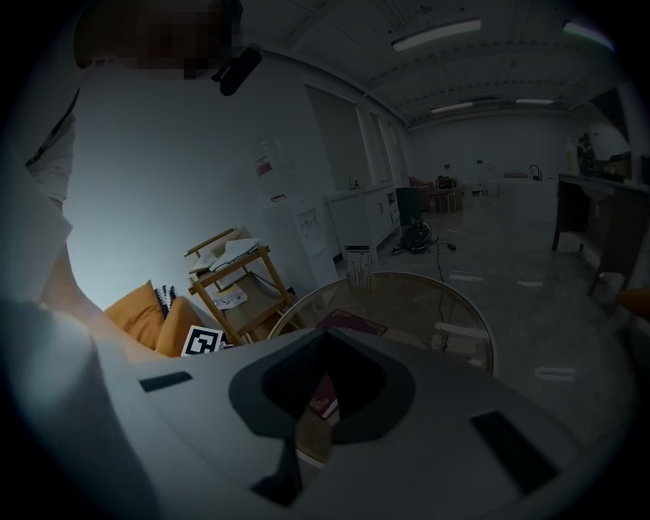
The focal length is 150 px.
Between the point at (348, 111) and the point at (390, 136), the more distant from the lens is the point at (390, 136).
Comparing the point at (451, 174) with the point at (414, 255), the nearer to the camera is the point at (414, 255).
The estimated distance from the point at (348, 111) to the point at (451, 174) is 3.90 m.
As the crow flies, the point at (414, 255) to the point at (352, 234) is 0.73 m.
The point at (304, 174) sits 1.50 m from the camera.
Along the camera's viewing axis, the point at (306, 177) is 1.51 m out.
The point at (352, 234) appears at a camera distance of 1.70 m.
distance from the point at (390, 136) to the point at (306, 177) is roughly 3.59 m
